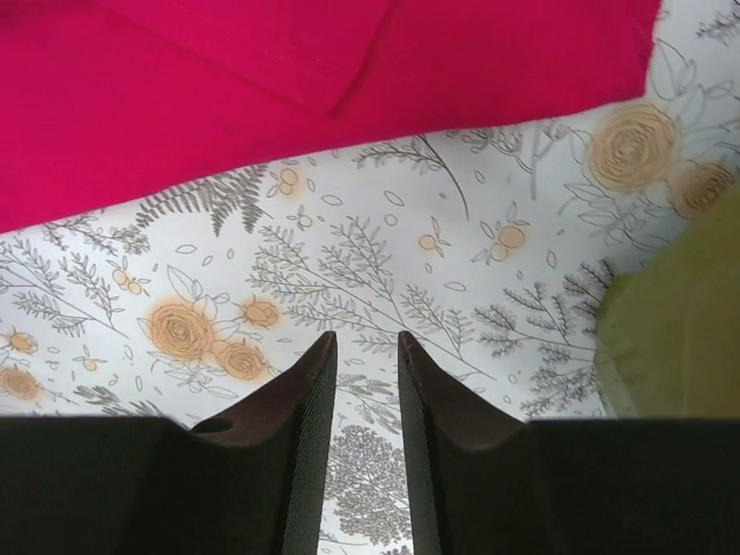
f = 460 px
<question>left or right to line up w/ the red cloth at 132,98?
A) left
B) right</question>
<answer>A) left</answer>
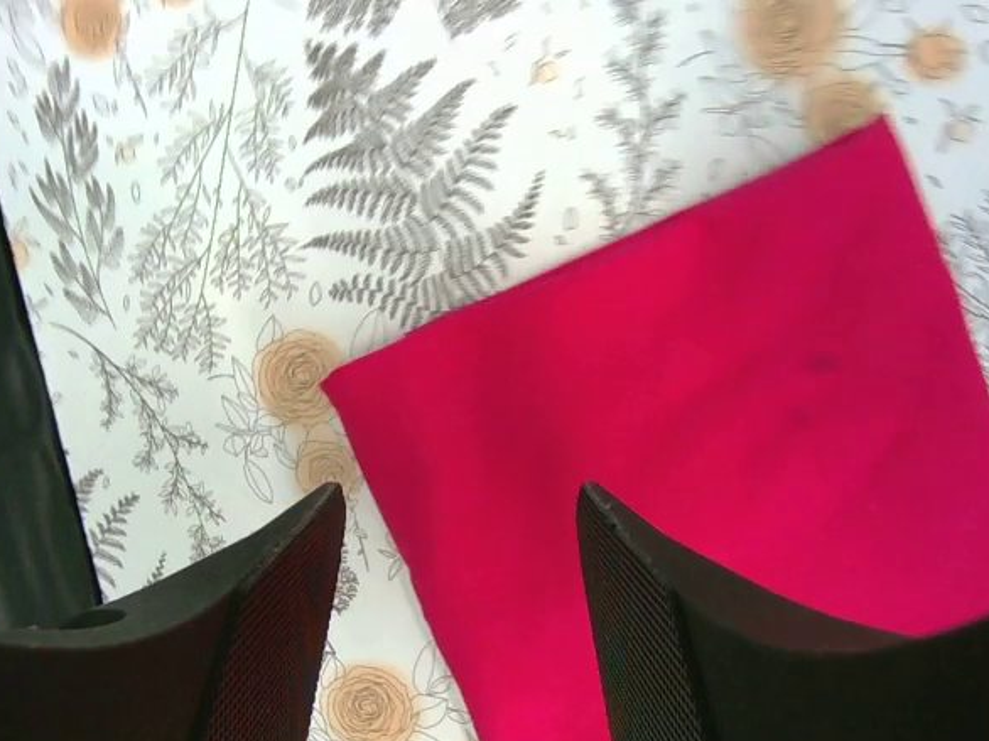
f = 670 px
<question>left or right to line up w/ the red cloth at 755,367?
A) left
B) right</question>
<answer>B) right</answer>
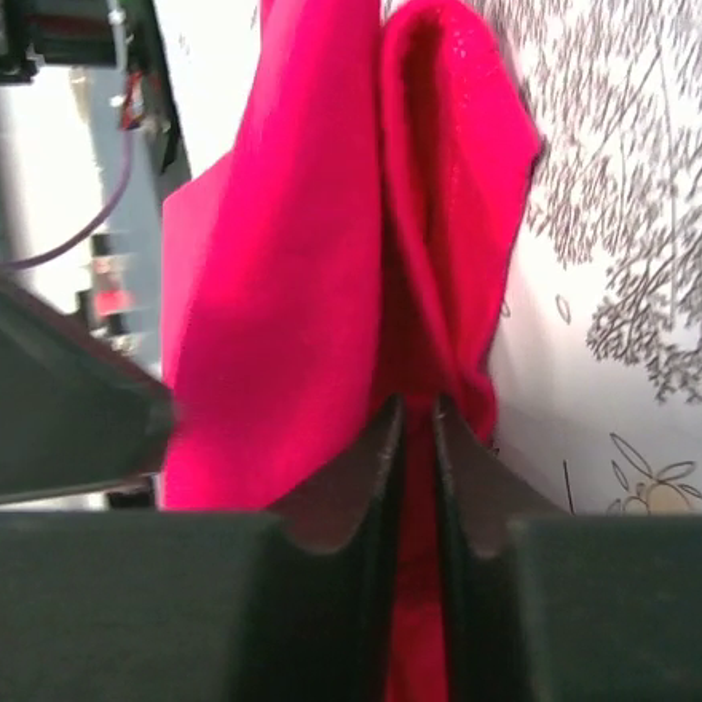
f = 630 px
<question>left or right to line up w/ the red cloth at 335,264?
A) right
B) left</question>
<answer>B) left</answer>
